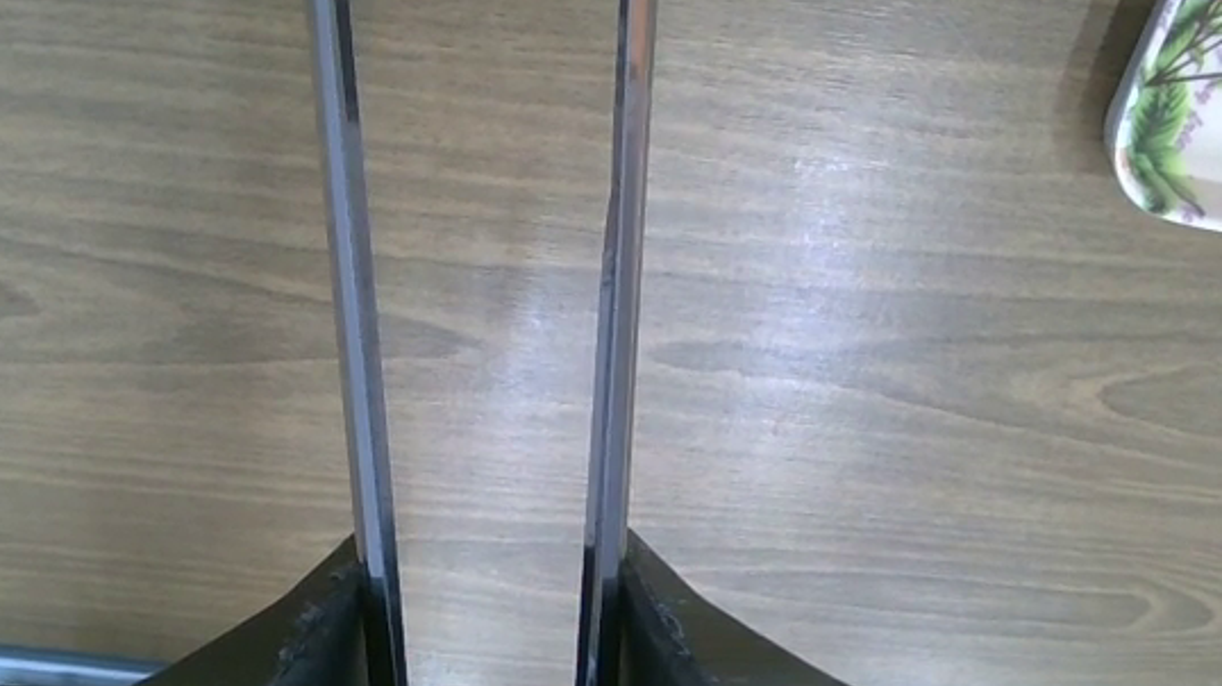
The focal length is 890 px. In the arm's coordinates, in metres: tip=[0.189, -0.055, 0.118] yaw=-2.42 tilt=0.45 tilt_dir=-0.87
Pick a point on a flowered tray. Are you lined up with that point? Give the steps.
Flowered tray: pixel (1164, 128)
Going straight down, the gripper lands at: (492, 335)
Error right in the image: about 0.172 m
Error up in the image: about 0.055 m
Image right, in the arm's axes = (cos(yaw), sin(yaw)) = (cos(-2.42), sin(-2.42)) = (-0.751, -0.661)
Image up, in the arm's axes = (-sin(yaw), cos(yaw)) = (0.661, -0.751)
Move = error right * image right + error up * image up = 0.172 * (-0.751, -0.661) + 0.055 * (0.661, -0.751) = (-0.093, -0.155) m
Target = tip + move = (0.189, -0.055) + (-0.093, -0.155) = (0.096, -0.210) m
Length of the move = sqrt((-0.093)^2 + (-0.155)^2) = 0.181 m
Lined up (within 0.02 m)? 0.181 >= 0.02, so no
